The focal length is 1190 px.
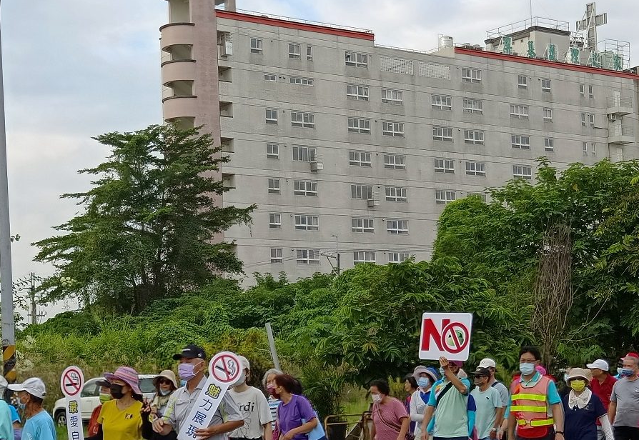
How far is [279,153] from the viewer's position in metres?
77.2

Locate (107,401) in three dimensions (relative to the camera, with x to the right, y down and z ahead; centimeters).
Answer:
(-197, 169, 1103)

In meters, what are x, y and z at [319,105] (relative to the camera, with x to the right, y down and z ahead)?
(-0.02, -7.56, 78.92)

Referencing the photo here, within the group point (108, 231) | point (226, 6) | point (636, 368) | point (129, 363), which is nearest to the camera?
point (636, 368)

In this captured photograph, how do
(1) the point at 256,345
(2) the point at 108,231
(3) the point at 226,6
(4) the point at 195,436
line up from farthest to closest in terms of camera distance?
1. (3) the point at 226,6
2. (2) the point at 108,231
3. (1) the point at 256,345
4. (4) the point at 195,436

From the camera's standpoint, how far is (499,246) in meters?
36.4

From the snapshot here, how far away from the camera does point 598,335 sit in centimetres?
3216

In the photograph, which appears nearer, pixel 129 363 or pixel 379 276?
pixel 379 276

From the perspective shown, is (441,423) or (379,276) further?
(379,276)

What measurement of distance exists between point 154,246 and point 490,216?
26639 millimetres

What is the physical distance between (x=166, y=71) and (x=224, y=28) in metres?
4.58

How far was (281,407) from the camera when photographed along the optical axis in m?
13.5

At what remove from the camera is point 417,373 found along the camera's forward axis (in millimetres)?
16965

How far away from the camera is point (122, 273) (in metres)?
59.6

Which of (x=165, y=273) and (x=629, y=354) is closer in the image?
(x=629, y=354)

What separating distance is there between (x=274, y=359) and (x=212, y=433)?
34.2 ft

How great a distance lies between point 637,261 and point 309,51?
161 ft

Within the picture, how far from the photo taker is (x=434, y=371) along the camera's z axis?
17.4m

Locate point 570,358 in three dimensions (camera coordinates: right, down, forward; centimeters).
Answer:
(636, 353, 3019)

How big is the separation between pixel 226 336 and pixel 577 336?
9683 millimetres

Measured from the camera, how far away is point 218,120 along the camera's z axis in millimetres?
73870

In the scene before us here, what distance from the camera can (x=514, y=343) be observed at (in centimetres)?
2407

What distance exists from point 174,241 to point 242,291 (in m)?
5.60
